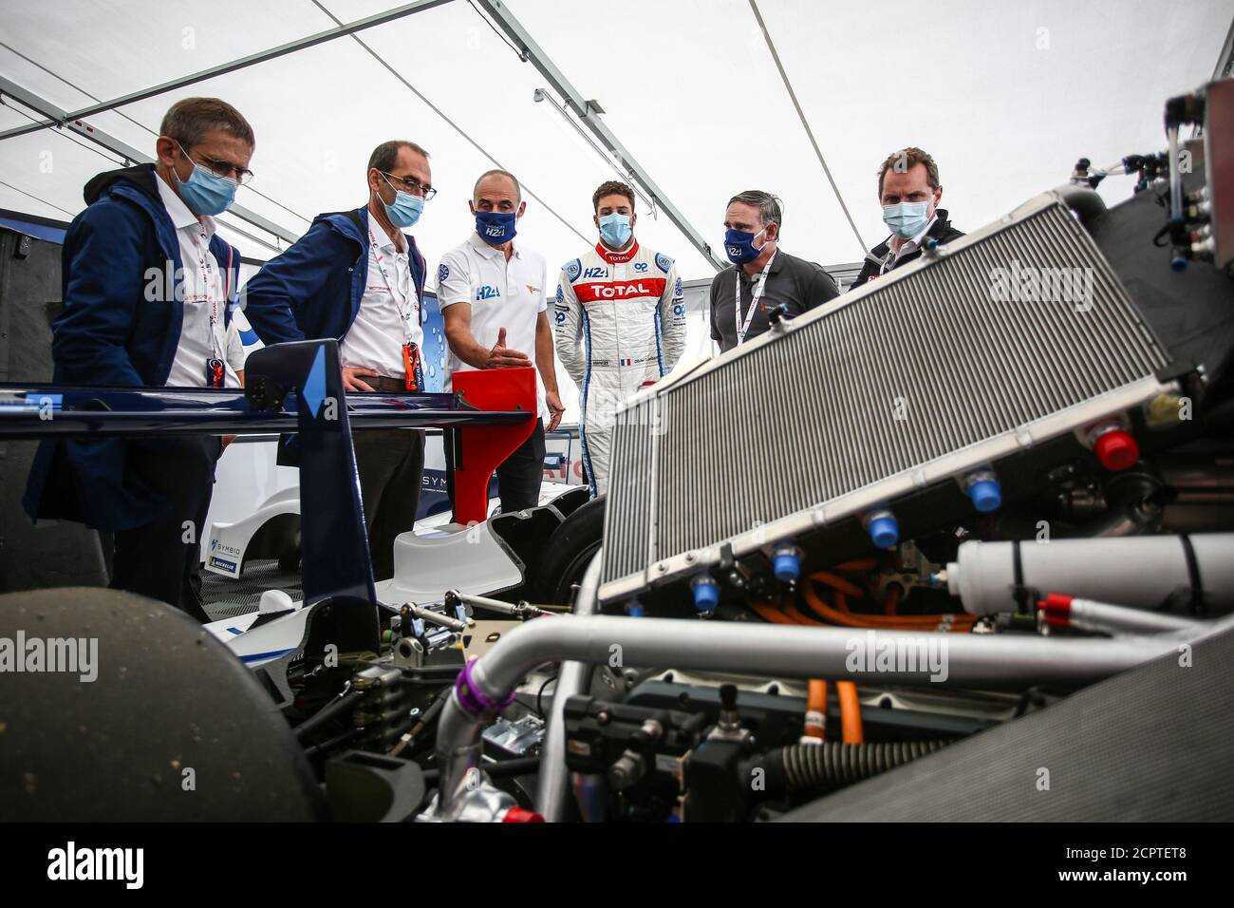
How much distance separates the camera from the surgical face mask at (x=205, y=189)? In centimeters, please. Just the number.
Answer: 209.5
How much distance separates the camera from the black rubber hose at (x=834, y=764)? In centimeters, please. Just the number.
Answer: 82.8
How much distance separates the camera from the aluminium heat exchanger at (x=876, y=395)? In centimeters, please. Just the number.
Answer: 110.6
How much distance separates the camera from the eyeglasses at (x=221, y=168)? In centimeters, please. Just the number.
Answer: 210.5
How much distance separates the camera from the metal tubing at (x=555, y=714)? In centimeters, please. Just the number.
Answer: 100.5
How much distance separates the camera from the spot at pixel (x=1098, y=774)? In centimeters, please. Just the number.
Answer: 71.2
